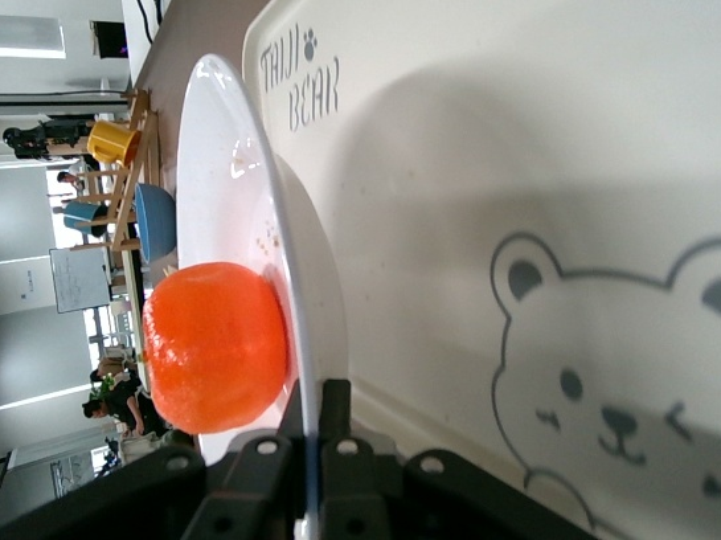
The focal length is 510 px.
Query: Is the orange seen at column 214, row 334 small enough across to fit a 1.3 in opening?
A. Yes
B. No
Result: B. No
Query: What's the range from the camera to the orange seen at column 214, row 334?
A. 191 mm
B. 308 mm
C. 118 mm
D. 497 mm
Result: A. 191 mm
